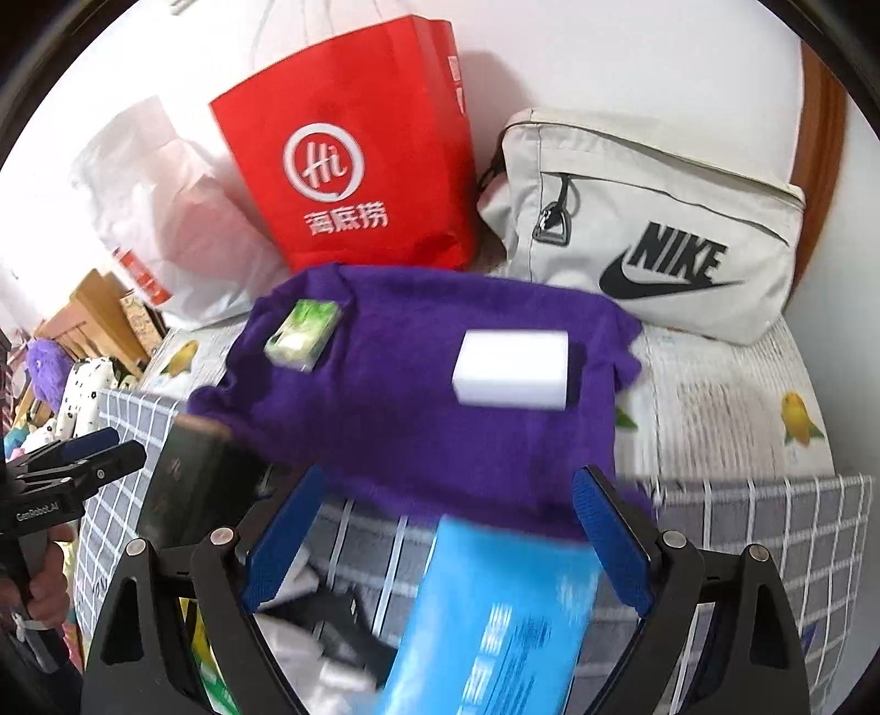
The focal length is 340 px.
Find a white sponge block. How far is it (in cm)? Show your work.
Pixel: (502, 368)
Opposite edges: (455, 366), (567, 371)
Size in the image = √((567 − 455)² + (371 − 366)²) = 112 px
Actual size ≈ 7.9 cm
Distance from the camera = focal length × actual size ÷ size in the image = 340 × 7.9 ÷ 112 = 24.0 cm
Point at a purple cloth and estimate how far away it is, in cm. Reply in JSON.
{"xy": [377, 413], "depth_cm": 26.6}
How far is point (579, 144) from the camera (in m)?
0.216
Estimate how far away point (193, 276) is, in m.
0.302
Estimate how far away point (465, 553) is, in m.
0.149
